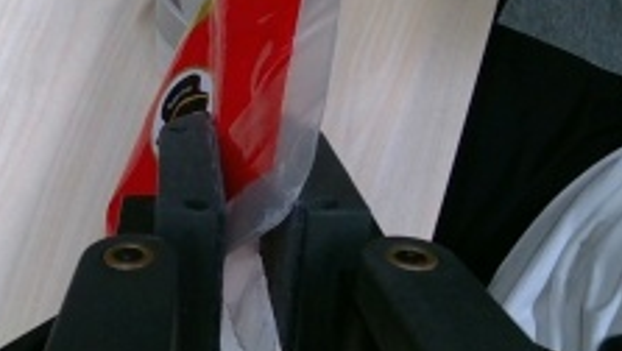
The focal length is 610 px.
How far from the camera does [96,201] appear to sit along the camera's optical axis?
1.122ft

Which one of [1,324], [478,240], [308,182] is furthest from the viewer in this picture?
[478,240]

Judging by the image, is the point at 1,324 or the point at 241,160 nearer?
the point at 241,160

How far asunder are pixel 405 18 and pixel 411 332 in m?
0.368

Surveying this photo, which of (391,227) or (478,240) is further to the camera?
(478,240)

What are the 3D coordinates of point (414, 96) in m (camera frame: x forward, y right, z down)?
(0.400, 0.063, -0.050)

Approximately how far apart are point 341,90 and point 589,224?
0.649 feet

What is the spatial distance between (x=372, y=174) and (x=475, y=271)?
0.488ft

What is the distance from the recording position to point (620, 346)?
0.070m

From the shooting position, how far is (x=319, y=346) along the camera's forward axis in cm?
9.2

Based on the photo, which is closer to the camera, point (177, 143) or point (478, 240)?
point (177, 143)

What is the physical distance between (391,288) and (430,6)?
0.371 meters

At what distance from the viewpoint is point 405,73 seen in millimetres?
402

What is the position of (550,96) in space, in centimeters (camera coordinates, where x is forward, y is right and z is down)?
(51.0, 18.2, -6.2)

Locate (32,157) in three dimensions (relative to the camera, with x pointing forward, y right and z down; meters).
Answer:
(0.338, -0.166, -0.011)

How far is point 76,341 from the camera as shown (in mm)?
59

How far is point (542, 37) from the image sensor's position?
1.145 metres

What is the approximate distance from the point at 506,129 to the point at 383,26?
147mm

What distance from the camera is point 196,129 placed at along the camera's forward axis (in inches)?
4.59

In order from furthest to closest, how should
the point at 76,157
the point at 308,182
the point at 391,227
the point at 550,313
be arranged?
the point at 550,313 → the point at 391,227 → the point at 76,157 → the point at 308,182

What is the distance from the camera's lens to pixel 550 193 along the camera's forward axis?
0.482 metres

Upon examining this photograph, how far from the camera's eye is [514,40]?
1.771 feet

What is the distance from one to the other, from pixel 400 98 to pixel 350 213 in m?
0.318
